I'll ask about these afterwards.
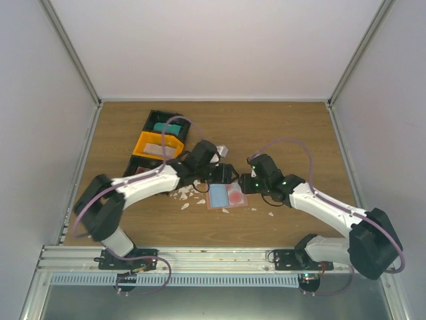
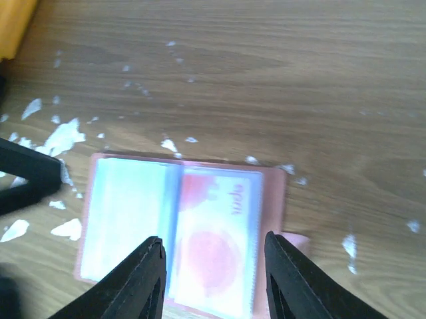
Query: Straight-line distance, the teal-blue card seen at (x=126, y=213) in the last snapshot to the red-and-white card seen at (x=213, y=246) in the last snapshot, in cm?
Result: Approx. 7.1 centimeters.
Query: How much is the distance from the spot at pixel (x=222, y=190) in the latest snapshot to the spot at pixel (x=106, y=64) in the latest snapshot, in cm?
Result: Approx. 16.1 centimeters.
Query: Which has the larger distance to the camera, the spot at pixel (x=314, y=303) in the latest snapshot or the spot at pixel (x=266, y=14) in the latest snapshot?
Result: The spot at pixel (x=266, y=14) in the latest snapshot.
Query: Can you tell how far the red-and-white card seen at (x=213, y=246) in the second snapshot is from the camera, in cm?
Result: Approx. 17.1 centimeters.
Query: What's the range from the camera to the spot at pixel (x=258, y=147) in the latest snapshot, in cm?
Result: Approx. 18.3 centimeters.
